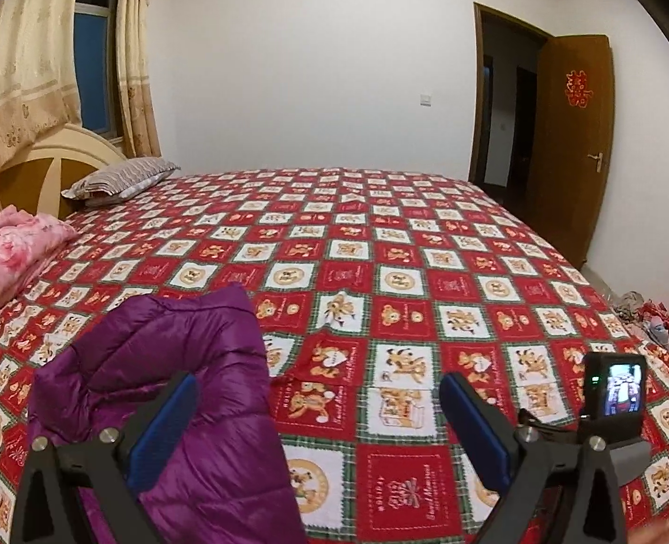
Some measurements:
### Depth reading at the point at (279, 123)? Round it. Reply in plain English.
The image puts the point at (279, 123) at a depth of 1.96 meters.

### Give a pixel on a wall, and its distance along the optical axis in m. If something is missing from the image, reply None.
(316, 64), 1.73 meters

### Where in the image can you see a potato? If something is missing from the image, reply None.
None

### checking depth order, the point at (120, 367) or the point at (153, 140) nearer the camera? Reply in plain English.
Of the two, the point at (120, 367) and the point at (153, 140), the one nearest the camera is the point at (120, 367).

